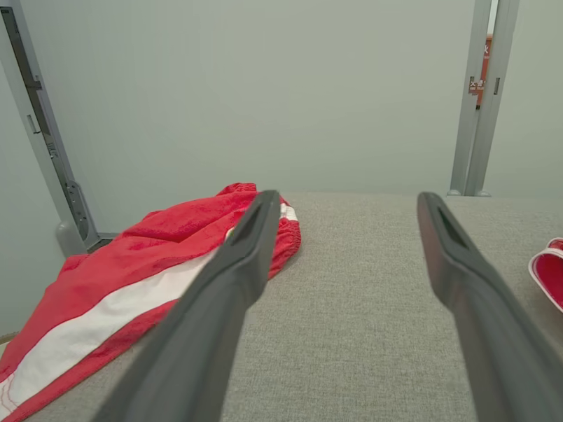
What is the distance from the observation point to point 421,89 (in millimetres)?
666

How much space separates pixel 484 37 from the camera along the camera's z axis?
1.938 ft

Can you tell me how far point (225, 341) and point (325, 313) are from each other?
23.7 cm

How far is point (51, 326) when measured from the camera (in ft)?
0.985

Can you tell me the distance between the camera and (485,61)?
0.613 meters

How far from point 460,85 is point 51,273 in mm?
904

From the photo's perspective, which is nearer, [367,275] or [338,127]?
[367,275]

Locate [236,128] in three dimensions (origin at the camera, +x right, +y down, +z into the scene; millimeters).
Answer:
(-104, -193, 806)

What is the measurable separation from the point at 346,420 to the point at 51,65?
96.1 centimetres

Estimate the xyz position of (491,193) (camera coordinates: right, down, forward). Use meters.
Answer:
(0.489, -0.039, 0.734)

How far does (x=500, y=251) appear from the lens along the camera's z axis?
0.336m

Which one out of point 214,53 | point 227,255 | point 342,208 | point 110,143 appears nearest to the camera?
point 227,255

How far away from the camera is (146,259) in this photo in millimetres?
332

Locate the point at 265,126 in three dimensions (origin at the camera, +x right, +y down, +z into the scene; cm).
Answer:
(-3.7, -19.6, 78.7)

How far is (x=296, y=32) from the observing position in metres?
0.673

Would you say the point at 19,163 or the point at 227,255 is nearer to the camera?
the point at 227,255

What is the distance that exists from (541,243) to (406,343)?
0.703ft

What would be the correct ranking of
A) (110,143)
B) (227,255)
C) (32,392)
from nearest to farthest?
(227,255)
(32,392)
(110,143)

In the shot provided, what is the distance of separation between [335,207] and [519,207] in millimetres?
252

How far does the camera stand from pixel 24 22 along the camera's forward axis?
0.795m

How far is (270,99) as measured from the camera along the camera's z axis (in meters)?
0.754

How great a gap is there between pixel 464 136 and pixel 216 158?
58.1cm
